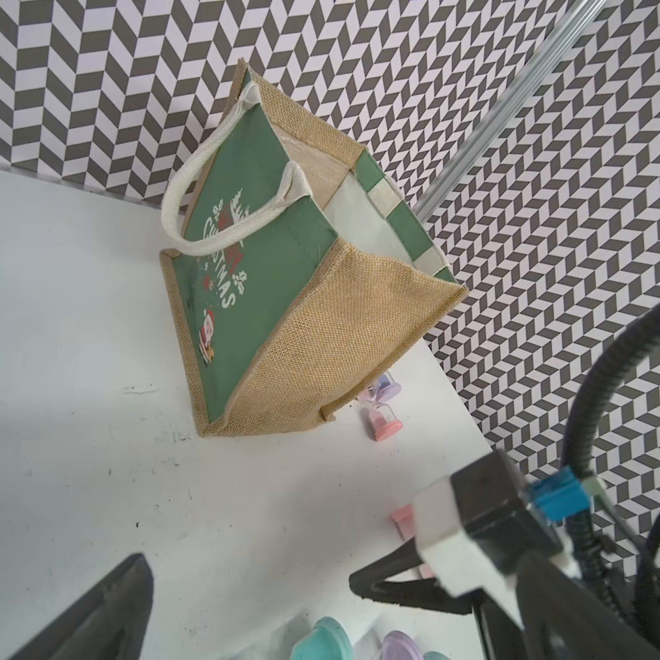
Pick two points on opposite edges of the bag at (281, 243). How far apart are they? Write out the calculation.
Real size ≈ 31.1 cm
Edge pixels: (178, 340), (373, 159)
Apparent size = sqrt((373 - 178)^2 + (340 - 159)^2) = 266 px
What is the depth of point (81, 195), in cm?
45.2
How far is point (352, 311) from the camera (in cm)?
30.9
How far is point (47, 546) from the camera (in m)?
0.255
